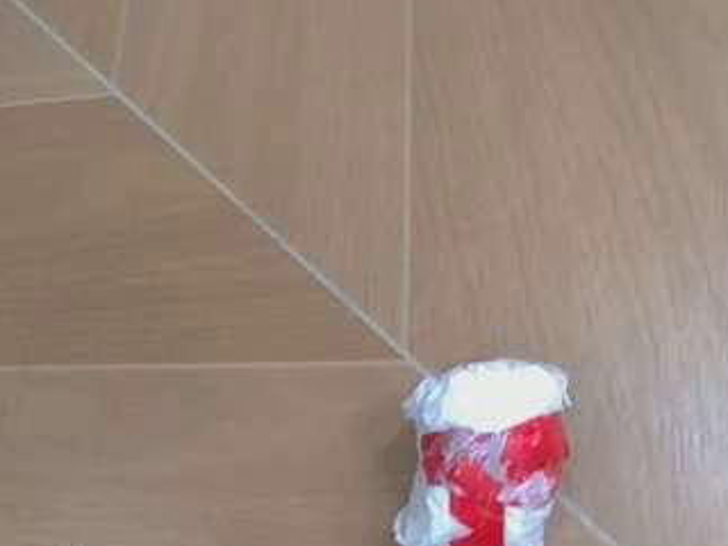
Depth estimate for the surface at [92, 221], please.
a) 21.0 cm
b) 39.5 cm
b
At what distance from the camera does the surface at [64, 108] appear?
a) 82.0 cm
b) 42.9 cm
b
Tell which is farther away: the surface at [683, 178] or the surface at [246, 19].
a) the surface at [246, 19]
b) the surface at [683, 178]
a
